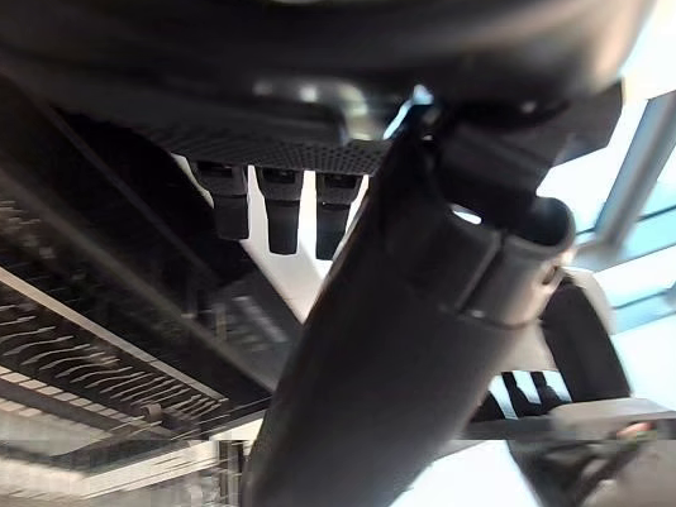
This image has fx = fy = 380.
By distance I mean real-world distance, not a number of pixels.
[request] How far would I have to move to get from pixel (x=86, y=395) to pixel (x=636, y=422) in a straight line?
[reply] roughly 56.6 centimeters
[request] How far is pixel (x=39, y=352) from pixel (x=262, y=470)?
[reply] roughly 43.9 centimeters
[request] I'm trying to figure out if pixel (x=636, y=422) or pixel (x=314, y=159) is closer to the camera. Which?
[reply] pixel (x=314, y=159)
